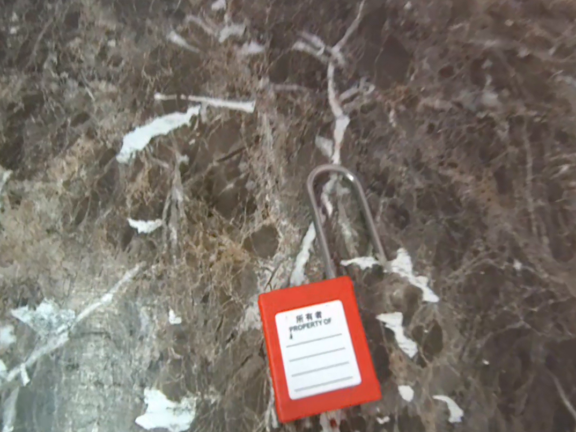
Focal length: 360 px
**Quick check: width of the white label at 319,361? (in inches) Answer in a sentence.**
The physical width of the white label at 319,361 comes out to 1.1 inches.

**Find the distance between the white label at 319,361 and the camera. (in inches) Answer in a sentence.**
The range from the camera to the white label at 319,361 is 5.3 inches.

